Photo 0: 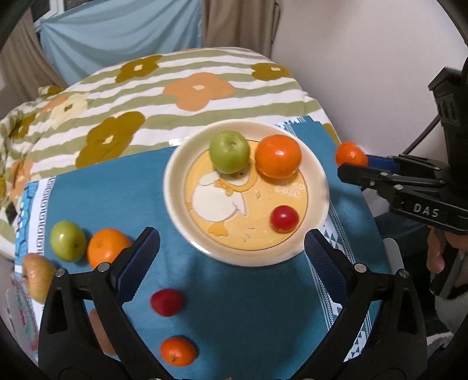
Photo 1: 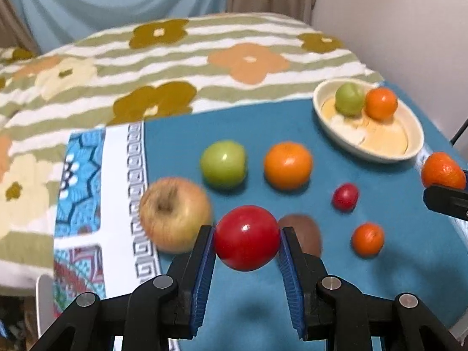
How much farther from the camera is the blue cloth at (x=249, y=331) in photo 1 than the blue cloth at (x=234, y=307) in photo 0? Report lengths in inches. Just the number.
1.9
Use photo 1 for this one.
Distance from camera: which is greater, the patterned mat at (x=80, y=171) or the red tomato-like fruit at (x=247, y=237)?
patterned mat
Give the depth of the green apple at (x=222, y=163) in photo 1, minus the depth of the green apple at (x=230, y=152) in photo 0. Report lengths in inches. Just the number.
2.9
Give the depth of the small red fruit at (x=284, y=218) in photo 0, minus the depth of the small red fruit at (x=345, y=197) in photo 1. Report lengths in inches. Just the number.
-4.0
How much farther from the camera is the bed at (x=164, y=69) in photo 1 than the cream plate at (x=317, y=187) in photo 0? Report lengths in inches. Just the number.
23.3
